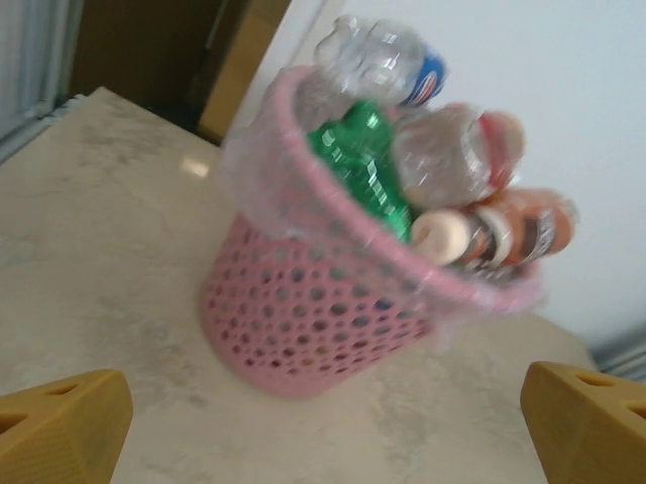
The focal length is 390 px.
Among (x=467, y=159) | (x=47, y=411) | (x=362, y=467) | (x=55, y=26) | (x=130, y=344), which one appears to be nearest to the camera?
(x=47, y=411)

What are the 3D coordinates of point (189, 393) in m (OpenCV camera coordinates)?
(-0.122, 0.145, 0.367)

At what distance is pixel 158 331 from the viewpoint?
0.390 metres

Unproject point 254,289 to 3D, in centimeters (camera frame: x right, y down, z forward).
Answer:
(-5.4, 4.3, 33.5)

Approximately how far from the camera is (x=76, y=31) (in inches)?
19.54

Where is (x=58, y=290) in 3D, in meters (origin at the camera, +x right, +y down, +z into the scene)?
(-0.243, 0.048, 0.363)

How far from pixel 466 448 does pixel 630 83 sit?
0.558 m

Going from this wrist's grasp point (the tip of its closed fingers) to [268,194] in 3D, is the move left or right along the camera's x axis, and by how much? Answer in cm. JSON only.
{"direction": "left", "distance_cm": 3.5}

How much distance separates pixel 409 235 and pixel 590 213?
2.076 ft

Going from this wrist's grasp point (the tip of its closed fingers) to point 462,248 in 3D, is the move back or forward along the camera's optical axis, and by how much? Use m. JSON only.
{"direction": "forward", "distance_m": 0.140}

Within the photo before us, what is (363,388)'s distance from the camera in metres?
0.482

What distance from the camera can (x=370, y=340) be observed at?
30.6cm

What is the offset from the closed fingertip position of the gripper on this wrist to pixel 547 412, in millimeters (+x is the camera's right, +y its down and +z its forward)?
(48, 3, -10)

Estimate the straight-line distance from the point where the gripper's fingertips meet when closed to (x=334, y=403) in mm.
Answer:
384

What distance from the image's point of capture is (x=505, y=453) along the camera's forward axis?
53.9 centimetres

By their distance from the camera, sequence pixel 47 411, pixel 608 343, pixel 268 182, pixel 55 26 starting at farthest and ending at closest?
pixel 608 343
pixel 55 26
pixel 268 182
pixel 47 411

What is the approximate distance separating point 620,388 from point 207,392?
0.365 meters

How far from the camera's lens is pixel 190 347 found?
397 mm

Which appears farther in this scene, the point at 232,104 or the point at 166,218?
the point at 232,104

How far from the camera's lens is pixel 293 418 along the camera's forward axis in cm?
40.7

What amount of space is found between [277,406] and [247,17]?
0.493 metres

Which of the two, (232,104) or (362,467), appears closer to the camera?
(362,467)

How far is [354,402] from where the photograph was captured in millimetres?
460

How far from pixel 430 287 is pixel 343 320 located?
8.7 cm

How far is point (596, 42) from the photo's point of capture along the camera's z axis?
52.5cm

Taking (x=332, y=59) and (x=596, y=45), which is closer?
(x=332, y=59)

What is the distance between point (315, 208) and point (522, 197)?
149 millimetres
